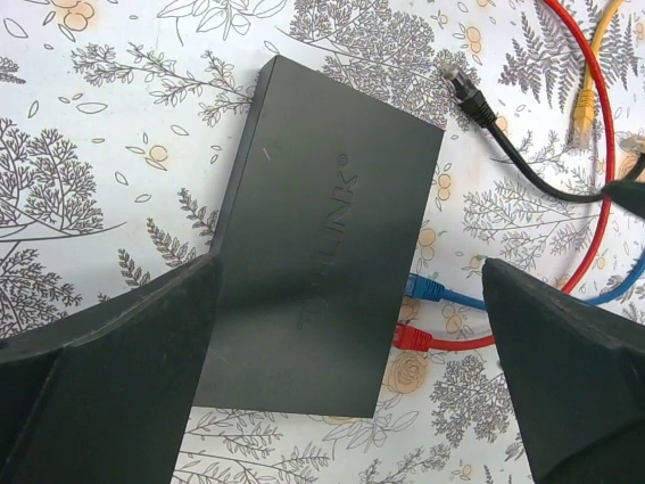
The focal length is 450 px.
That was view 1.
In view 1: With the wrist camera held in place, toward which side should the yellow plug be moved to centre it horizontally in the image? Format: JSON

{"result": "left"}

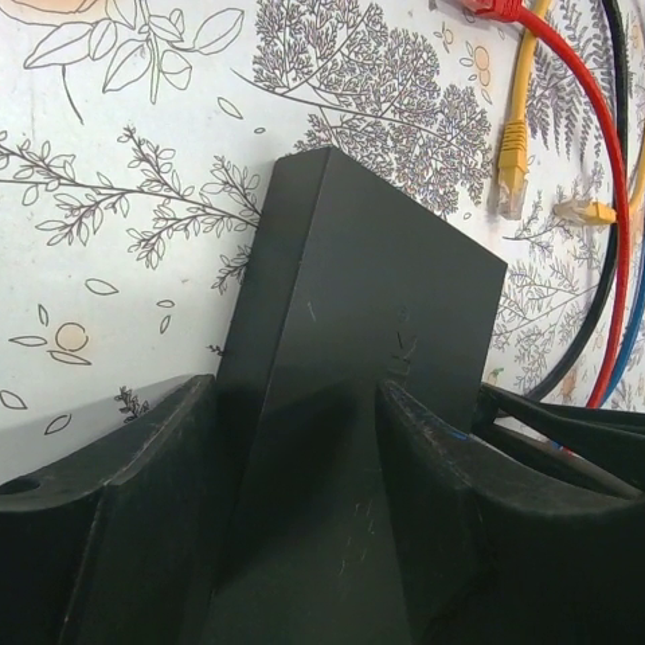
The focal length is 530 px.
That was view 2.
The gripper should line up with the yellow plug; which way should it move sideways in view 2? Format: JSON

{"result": "right"}

